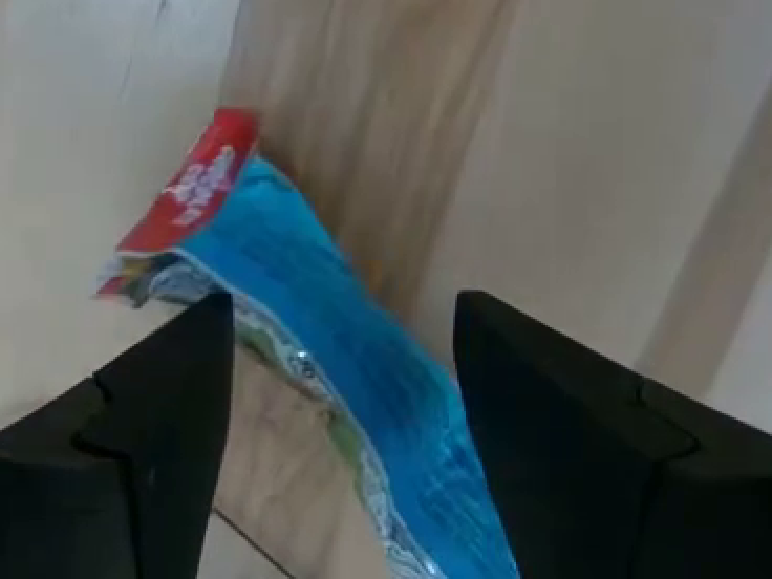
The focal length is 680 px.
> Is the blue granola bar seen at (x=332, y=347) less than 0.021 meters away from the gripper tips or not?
Yes
